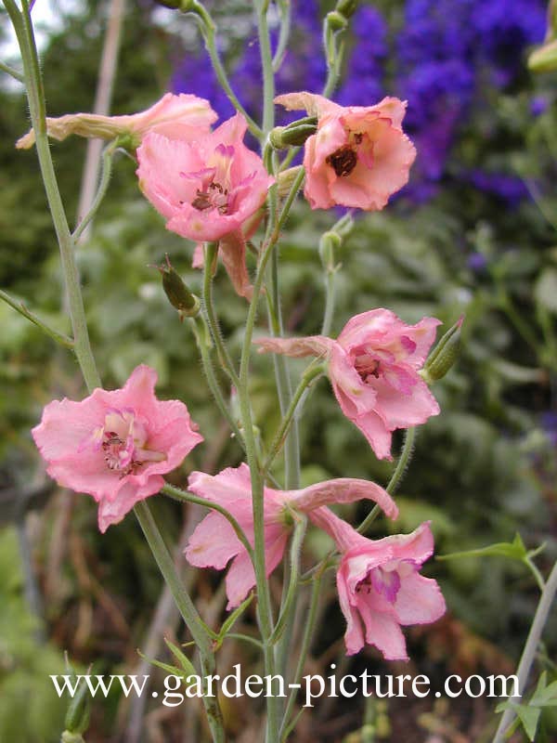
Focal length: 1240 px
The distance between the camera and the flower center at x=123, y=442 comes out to 27 centimeters.
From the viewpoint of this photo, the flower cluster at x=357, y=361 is 27 centimeters away.
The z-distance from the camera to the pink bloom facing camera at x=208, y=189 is 28 centimeters.
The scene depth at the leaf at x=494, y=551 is 31 centimeters.
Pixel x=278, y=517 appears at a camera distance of 28 centimeters.
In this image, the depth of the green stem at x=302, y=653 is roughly 29 centimeters.
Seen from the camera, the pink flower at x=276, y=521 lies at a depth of 28 centimeters.
